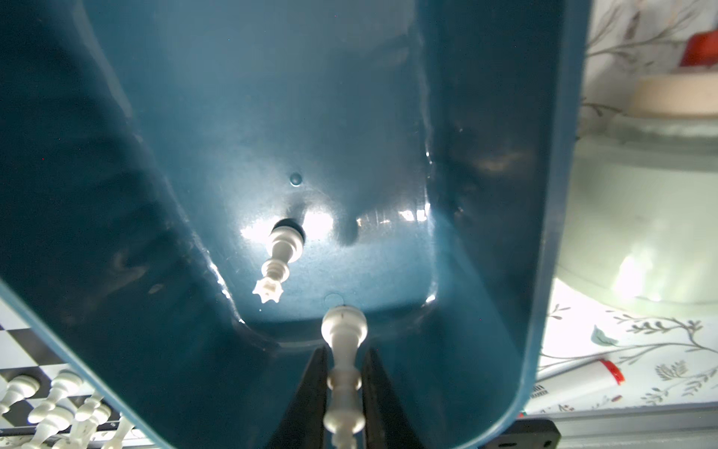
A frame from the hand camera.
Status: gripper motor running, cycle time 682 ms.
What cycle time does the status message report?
The status message reports a cycle time of 682 ms.
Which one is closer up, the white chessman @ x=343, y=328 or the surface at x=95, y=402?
the white chessman @ x=343, y=328
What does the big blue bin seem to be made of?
It seems to be made of smooth, shiny plastic.
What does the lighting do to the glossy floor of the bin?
It leaves bright white glare spots on the floor of the bin.
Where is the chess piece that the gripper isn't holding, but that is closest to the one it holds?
It is lying on the floor of the blue bin.
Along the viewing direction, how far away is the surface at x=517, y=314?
0.09 meters
